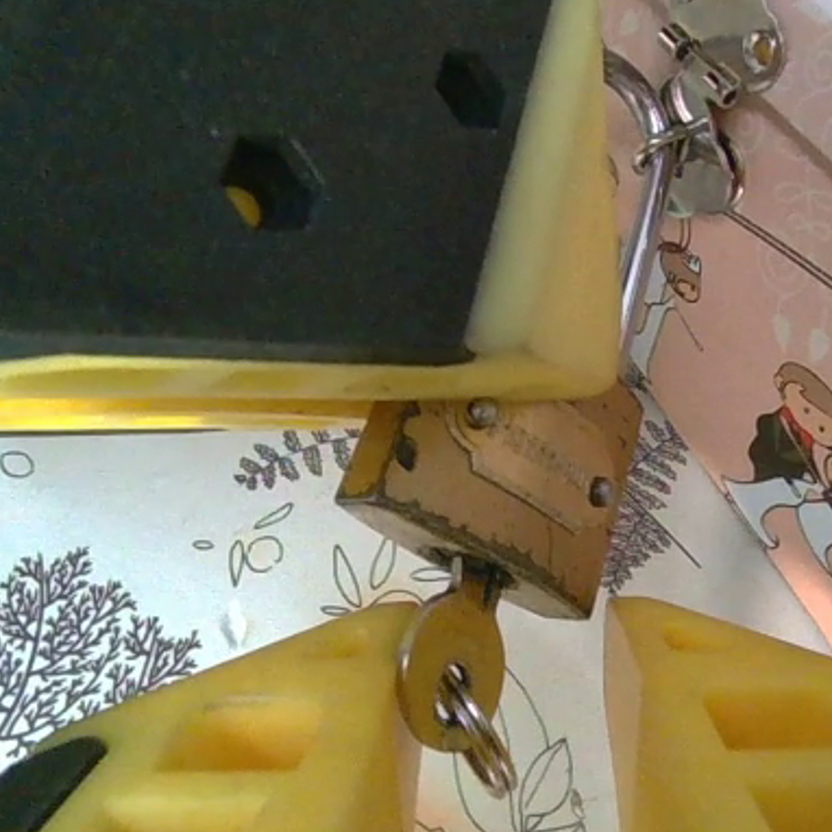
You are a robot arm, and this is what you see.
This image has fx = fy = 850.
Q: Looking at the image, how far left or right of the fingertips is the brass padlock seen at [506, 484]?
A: Left: 0.001 meters.
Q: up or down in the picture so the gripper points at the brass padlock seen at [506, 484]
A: Up.
